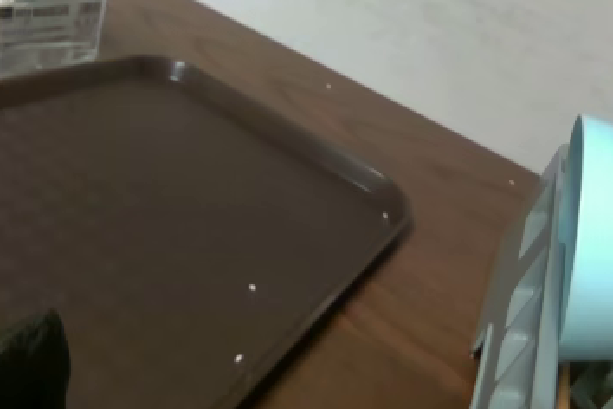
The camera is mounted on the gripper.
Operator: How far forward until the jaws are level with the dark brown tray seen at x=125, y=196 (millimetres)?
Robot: 254
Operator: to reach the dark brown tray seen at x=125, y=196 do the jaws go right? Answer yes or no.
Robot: no
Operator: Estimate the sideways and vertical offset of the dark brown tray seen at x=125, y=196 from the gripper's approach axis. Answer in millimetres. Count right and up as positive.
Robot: [-158, -112]
